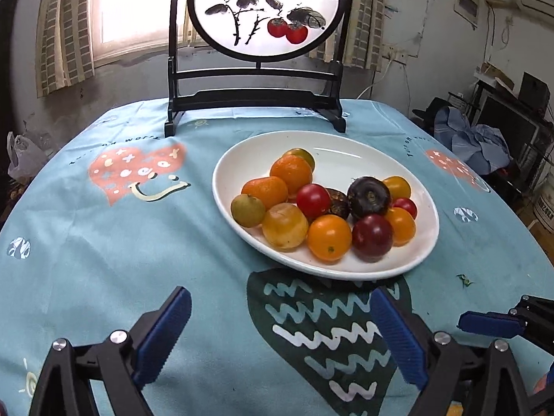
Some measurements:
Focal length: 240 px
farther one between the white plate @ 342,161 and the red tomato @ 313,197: The white plate
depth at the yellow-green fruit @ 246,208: 188 millimetres
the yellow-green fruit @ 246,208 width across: 28 millimetres
